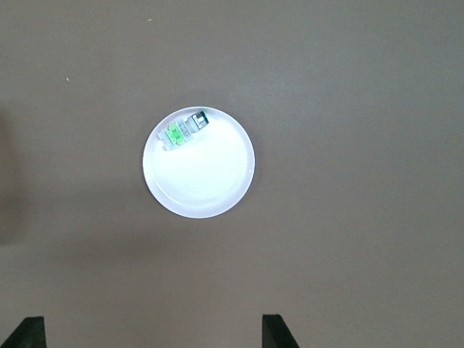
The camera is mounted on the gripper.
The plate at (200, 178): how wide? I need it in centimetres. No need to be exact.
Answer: 18 centimetres
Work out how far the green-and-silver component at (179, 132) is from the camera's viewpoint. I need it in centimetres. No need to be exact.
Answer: 59 centimetres
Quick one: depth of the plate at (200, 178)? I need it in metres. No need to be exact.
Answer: 0.63 metres
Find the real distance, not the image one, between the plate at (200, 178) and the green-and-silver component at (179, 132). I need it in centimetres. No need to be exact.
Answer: 9 centimetres
